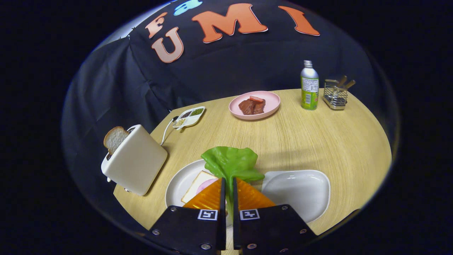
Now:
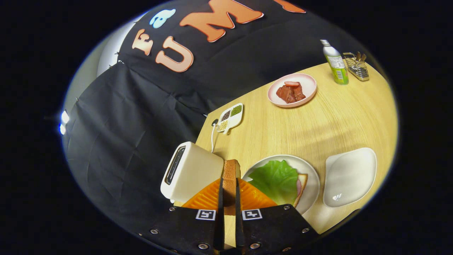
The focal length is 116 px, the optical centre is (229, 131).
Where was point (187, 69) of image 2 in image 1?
[171, 62]
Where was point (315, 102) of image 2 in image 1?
[271, 120]
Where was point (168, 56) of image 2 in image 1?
[164, 45]
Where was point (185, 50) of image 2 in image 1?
[180, 43]
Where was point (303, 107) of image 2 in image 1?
[258, 121]
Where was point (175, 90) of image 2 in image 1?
[153, 78]
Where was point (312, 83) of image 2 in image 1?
[276, 102]
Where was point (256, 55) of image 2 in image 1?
[238, 67]
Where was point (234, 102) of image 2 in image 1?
[199, 104]
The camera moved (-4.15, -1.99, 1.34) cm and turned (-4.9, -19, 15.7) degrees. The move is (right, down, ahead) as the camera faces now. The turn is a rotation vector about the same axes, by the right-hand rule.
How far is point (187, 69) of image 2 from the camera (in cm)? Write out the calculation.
Same point in image 1: (171, 62)
Lens distortion: too large to triangulate
Depth: about 69.5 cm
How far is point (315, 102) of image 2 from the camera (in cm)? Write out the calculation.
Same point in image 1: (271, 120)
Lens distortion: too large to triangulate
Depth: about 28.2 cm
